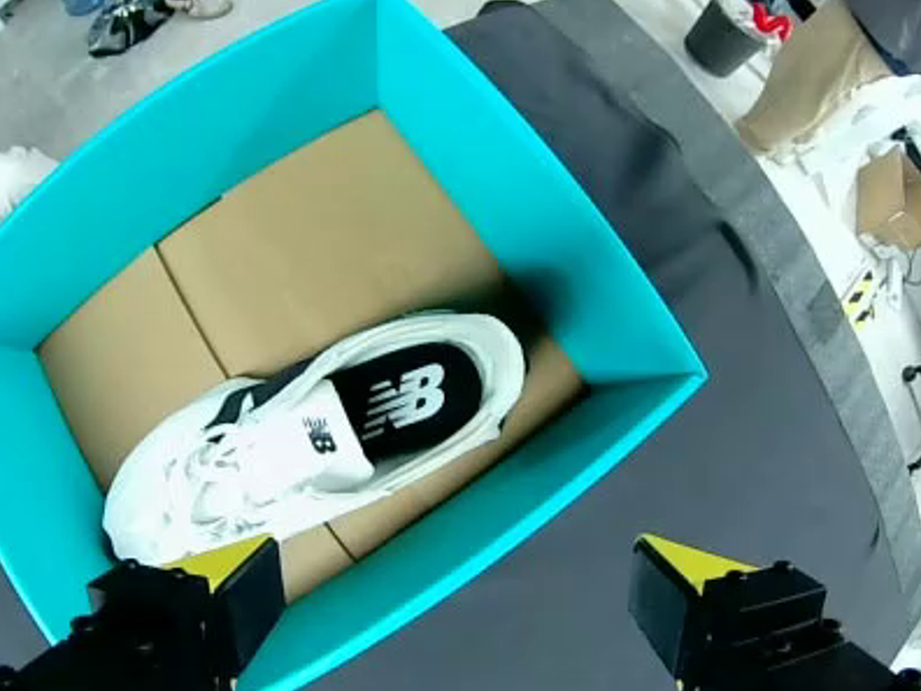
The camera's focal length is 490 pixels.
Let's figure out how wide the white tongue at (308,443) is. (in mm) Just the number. 43
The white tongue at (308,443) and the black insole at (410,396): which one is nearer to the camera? white tongue
